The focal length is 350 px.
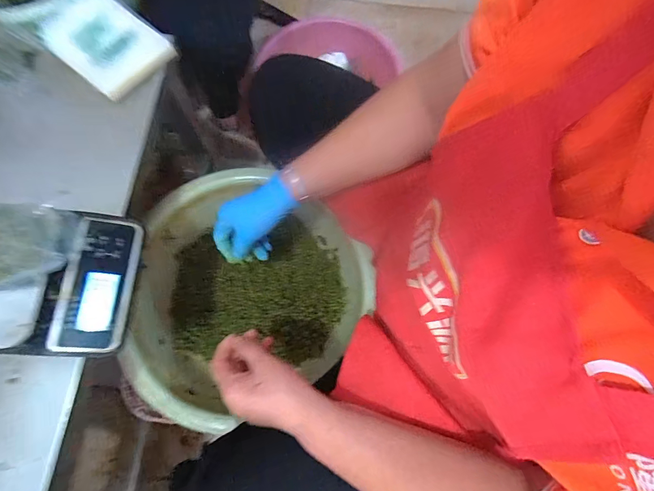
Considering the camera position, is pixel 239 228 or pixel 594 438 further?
pixel 239 228

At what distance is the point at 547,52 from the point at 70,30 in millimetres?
564

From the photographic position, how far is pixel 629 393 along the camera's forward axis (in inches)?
6.27

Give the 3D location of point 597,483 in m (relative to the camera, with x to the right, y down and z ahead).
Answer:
(0.132, 0.116, 0.170)

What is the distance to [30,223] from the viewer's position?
0.34m

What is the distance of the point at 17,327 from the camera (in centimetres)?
33.3

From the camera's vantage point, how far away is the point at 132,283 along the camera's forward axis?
0.39 meters

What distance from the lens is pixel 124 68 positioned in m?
0.45

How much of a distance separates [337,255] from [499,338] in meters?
0.41

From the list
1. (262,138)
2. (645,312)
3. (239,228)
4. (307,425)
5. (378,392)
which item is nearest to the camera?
(645,312)

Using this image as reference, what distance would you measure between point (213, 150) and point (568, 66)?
848 mm

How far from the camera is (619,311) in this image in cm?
17.0

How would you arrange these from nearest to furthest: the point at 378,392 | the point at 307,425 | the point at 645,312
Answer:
the point at 645,312 < the point at 307,425 < the point at 378,392

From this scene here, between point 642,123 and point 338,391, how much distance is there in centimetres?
33.5

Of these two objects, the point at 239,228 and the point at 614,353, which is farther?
the point at 239,228

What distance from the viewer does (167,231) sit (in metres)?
0.57

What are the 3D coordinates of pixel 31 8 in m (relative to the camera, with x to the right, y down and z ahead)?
(-0.400, -0.321, 0.473)

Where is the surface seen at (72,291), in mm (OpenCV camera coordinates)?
(-263, 48, 362)

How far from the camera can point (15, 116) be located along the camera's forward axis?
46.0 centimetres

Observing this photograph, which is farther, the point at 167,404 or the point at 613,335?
the point at 167,404

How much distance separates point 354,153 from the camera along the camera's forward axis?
395 mm

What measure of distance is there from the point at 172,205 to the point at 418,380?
430 millimetres

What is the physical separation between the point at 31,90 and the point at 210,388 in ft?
1.56
